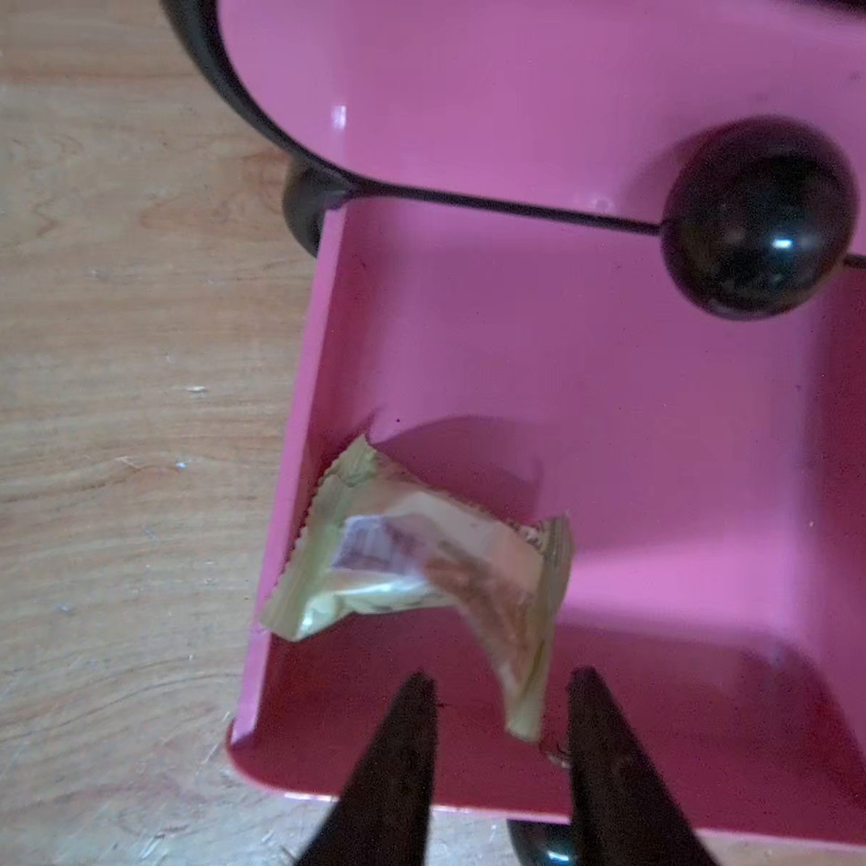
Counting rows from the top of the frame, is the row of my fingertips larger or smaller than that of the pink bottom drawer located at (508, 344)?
larger

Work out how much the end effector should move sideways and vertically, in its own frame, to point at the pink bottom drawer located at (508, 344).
1 millimetre right; 39 millimetres up

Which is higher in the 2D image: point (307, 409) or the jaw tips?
point (307, 409)

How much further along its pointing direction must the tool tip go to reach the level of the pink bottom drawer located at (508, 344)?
89 millimetres

